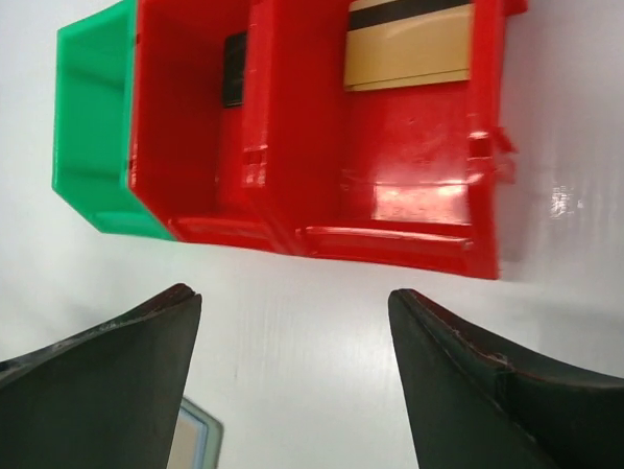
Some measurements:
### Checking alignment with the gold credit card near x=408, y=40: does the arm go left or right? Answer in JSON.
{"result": "right"}

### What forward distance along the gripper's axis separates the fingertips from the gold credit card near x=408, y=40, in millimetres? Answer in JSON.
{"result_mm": 162}

